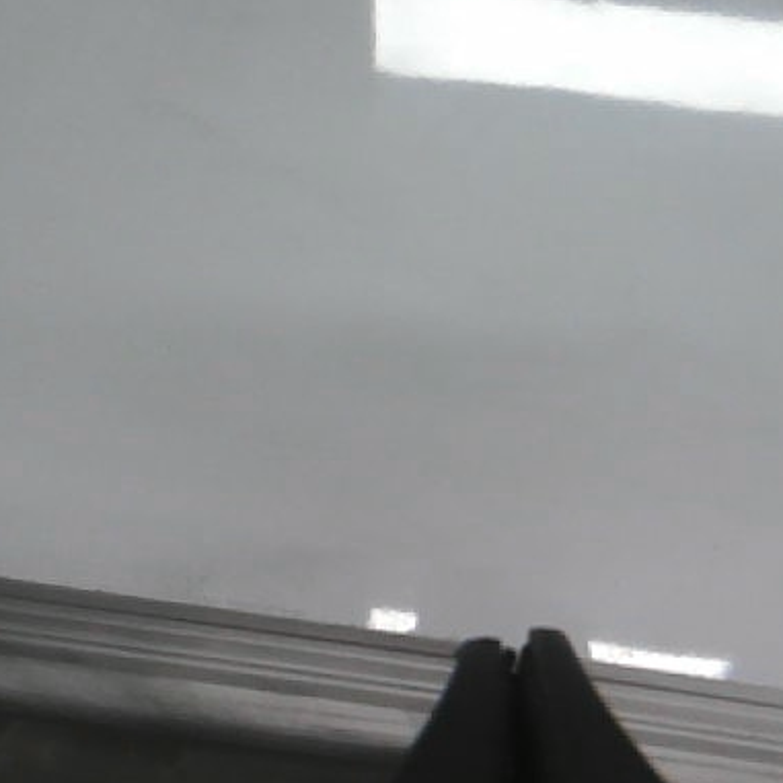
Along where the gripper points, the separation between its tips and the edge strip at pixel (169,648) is 4 centimeters.
